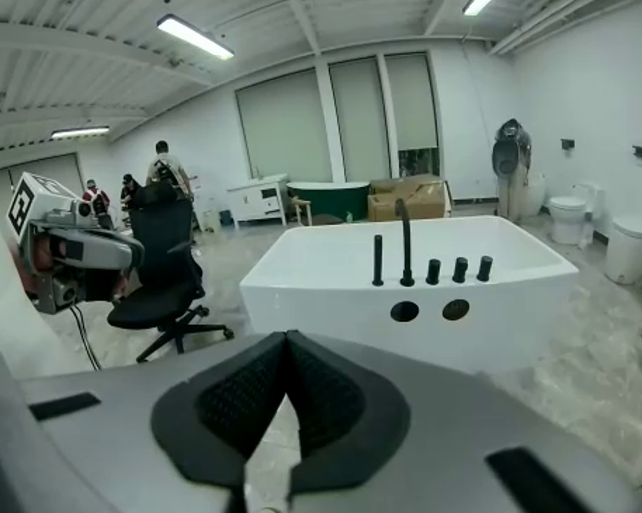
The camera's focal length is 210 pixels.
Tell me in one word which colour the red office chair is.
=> Black
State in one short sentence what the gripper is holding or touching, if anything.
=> The gripper isn't holding anything.
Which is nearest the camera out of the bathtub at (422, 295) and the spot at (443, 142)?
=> bathtub at (422, 295)
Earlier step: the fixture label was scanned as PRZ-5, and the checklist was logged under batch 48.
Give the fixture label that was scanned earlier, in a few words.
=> PRZ-5
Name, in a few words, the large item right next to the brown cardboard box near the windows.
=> a dark green bathtub
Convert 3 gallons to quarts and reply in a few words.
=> 12 quarts
